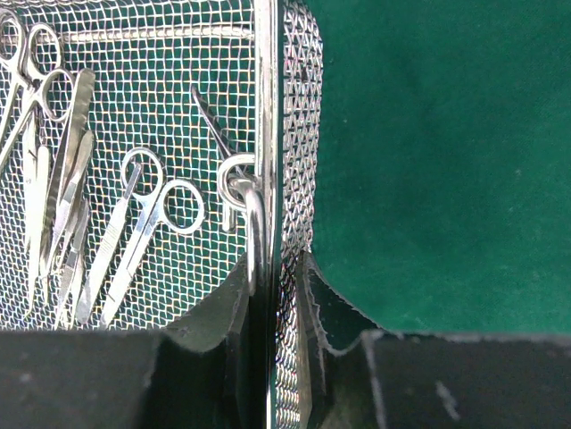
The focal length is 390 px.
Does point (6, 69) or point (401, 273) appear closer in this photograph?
point (401, 273)

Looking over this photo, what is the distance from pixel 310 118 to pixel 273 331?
0.069 metres

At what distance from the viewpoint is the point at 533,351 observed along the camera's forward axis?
3.3 cm

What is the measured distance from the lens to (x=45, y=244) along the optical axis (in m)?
0.238

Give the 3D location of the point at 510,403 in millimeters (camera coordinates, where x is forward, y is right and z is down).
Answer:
(31, 18, 15)

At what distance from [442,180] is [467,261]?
33 mm

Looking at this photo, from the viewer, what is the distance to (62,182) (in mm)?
219

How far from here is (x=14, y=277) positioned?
26.3 cm

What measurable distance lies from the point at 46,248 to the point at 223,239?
0.431 ft

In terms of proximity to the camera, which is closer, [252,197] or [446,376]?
[446,376]

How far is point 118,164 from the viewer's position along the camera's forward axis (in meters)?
0.204

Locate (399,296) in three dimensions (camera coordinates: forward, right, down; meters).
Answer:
(0.166, 0.049, 0.035)

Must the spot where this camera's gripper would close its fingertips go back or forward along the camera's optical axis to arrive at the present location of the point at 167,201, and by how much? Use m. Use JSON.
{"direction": "forward", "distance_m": 0.045}

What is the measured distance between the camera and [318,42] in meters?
0.136

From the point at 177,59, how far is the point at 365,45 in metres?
0.083

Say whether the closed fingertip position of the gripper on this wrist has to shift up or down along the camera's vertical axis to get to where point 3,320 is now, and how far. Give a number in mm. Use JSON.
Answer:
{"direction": "down", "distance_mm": 62}

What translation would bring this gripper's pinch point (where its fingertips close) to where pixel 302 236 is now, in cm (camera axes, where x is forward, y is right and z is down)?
(-1.6, 1.0, -1.0)

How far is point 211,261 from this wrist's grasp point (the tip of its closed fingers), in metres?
0.055

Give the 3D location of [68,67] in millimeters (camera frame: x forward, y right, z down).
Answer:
(202, -115, -78)

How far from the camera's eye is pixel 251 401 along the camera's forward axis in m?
0.096

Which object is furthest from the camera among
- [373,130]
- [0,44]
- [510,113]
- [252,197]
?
[0,44]

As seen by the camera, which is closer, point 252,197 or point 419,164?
point 252,197

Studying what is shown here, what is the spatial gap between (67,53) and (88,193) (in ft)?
0.242

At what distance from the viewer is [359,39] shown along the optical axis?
0.491 ft

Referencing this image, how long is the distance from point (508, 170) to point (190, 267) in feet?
0.490

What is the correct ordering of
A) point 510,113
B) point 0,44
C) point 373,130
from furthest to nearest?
point 0,44
point 373,130
point 510,113

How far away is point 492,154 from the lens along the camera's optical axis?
13.9cm
